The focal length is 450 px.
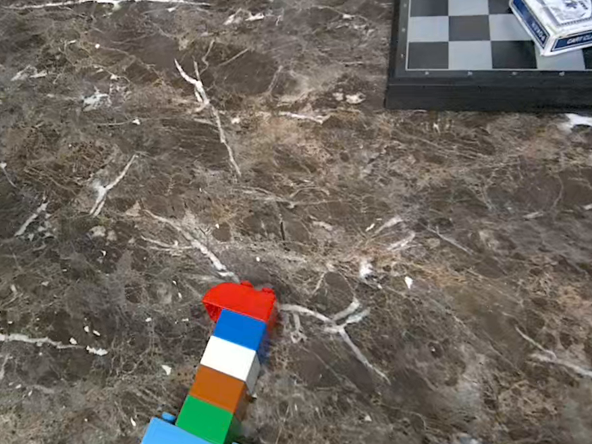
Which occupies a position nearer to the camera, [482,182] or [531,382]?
[531,382]

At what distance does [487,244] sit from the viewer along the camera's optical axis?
358mm

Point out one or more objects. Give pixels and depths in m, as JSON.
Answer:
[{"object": "folded chessboard", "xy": [455, 33], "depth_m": 0.434}]

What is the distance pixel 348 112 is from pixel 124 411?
303 millimetres

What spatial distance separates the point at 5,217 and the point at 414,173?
0.364 meters

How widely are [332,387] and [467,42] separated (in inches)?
11.60

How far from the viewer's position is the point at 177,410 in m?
0.294

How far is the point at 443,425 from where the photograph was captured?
292 millimetres

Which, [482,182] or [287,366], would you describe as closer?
[287,366]

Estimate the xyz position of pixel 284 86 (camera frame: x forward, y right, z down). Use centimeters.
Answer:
(45.6, -1.6, -12.1)

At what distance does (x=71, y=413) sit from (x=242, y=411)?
125 millimetres

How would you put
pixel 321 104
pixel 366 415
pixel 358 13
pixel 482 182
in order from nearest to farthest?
pixel 366 415
pixel 482 182
pixel 321 104
pixel 358 13

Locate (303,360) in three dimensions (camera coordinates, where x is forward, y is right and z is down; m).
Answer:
(0.313, 0.003, 0.090)

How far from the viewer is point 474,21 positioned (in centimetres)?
44.0

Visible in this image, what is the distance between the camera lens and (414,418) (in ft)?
0.963

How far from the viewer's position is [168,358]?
0.313m

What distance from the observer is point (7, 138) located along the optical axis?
43.8cm

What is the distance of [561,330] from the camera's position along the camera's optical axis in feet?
1.062
